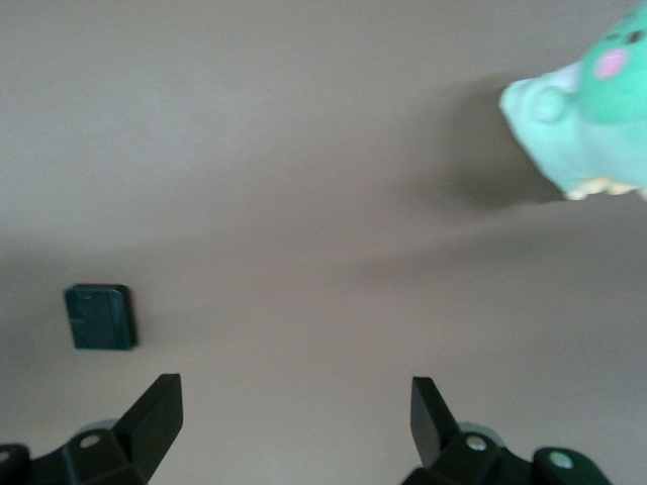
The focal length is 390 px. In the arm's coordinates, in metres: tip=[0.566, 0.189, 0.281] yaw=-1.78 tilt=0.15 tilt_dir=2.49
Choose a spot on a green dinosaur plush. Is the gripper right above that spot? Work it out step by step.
Green dinosaur plush: pixel (578, 116)
Spot straight below the gripper: (329, 235)
Gap right in the image ≈ 0.186 m
Gap up in the image ≈ 0.117 m
Image right, in the arm's axes = (cos(yaw), sin(yaw)) = (cos(-1.78), sin(-1.78)) = (-0.208, -0.978)
Image up, in the arm's axes = (-sin(yaw), cos(yaw)) = (0.978, -0.208)
Move = gap right × image right + gap up × image up = 0.186 × (-0.208, -0.978) + 0.117 × (0.978, -0.208) = (0.076, -0.206) m
New position = tip + move = (0.566, 0.189) + (0.076, -0.206) = (0.642, -0.017) m
Length of the move = √(0.076² + (-0.206)²) = 0.220 m
Lined up (within 0.02 m)? 0.220 ≥ 0.02, so no
